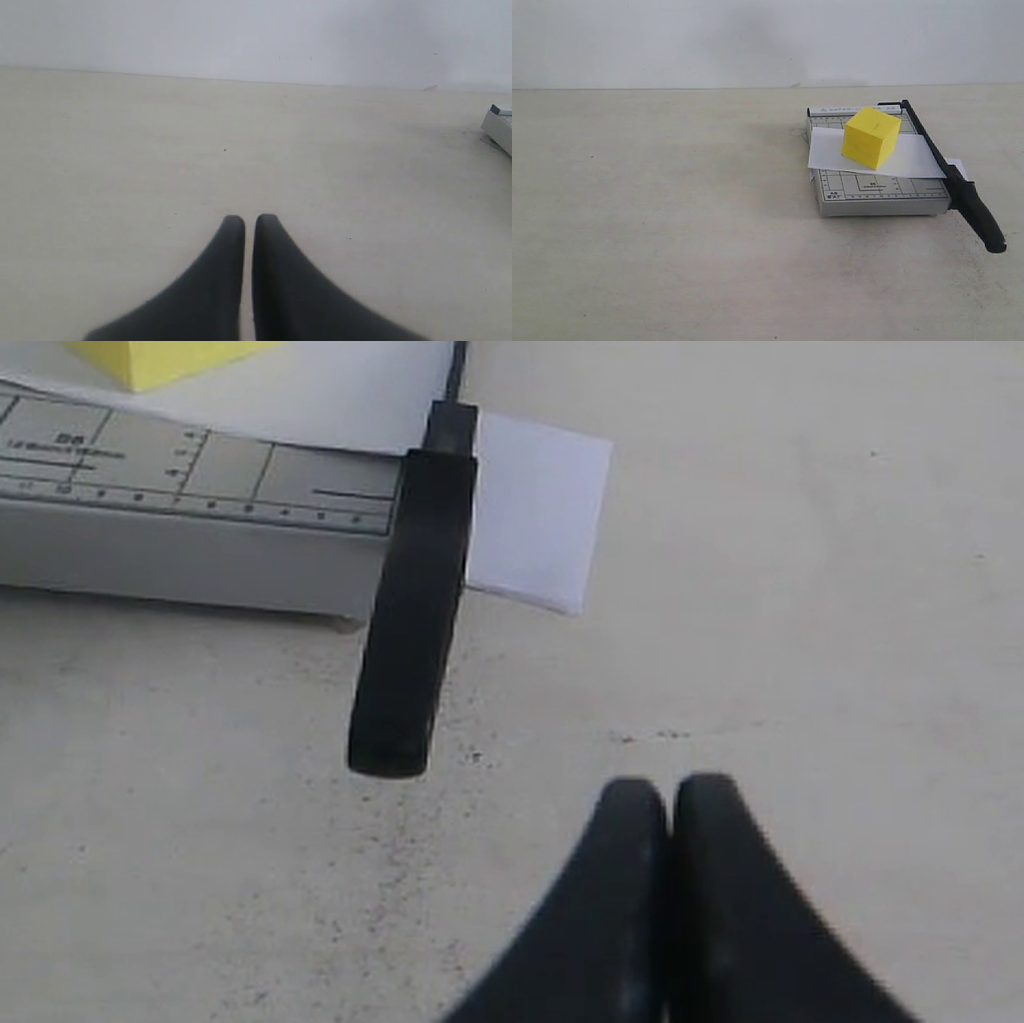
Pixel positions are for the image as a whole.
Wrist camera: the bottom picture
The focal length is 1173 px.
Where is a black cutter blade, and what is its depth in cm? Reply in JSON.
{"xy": [420, 561], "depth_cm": 29.5}
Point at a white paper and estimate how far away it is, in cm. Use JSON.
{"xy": [323, 382], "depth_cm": 40.1}
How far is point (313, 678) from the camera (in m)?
0.349
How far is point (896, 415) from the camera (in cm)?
53.4
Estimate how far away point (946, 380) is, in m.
0.570
